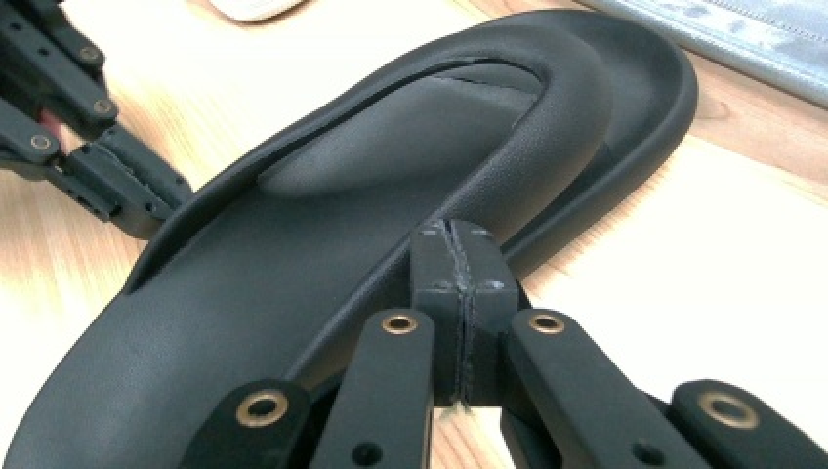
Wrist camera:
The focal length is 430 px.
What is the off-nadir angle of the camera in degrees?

31 deg

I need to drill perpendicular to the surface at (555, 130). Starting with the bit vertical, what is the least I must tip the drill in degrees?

35 deg

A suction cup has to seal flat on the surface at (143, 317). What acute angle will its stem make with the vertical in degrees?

4 deg

